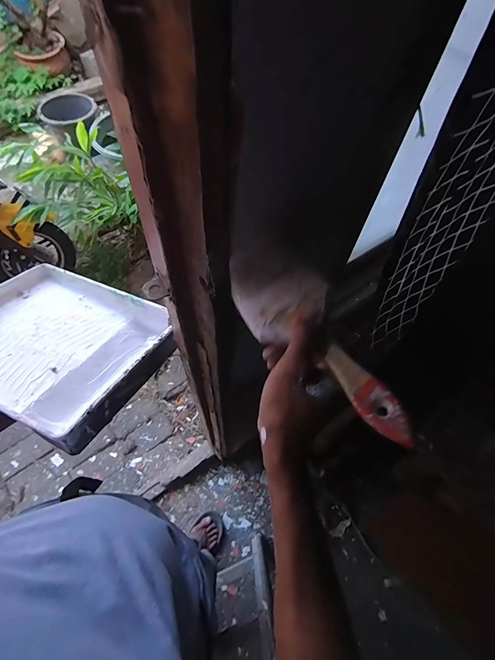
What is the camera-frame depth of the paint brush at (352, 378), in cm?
26.1
